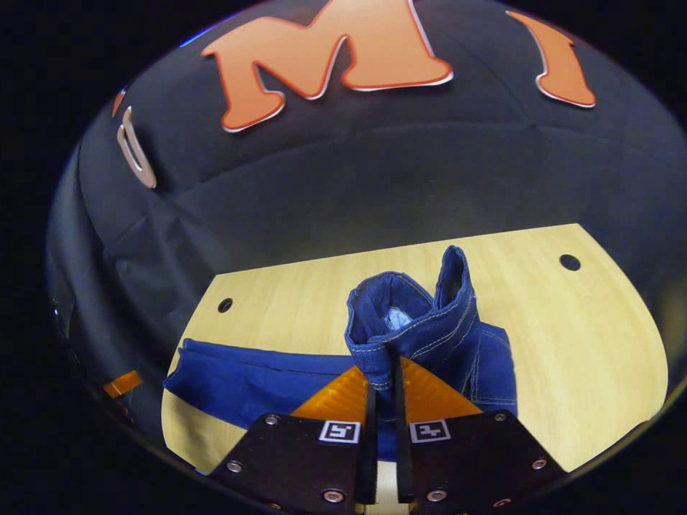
### camera to the spot at pixel (212, 163) distance pls
(A) 0.367 meters (B) 0.179 meters
(A) 0.367 meters

### Looking at this photo, what's the depth of the spot at pixel (264, 373)?
(A) 0.337 meters (B) 0.181 meters
(A) 0.337 meters

### What's the as-the-crow-flies distance from the spot at pixel (323, 134) to the spot at pixel (212, 163)?
(A) 0.094 meters (B) 0.148 meters (C) 0.368 meters (D) 0.233 meters
(D) 0.233 meters

### What is the Euclidean distance between the spot at pixel (264, 373) and the spot at pixel (415, 197)?
(A) 0.219 meters (B) 0.452 meters
(B) 0.452 meters

### What's the camera depth reading for the spot at pixel (323, 134)?
(A) 0.315 meters (B) 0.183 meters (C) 0.542 meters (D) 0.107 meters
(A) 0.315 meters

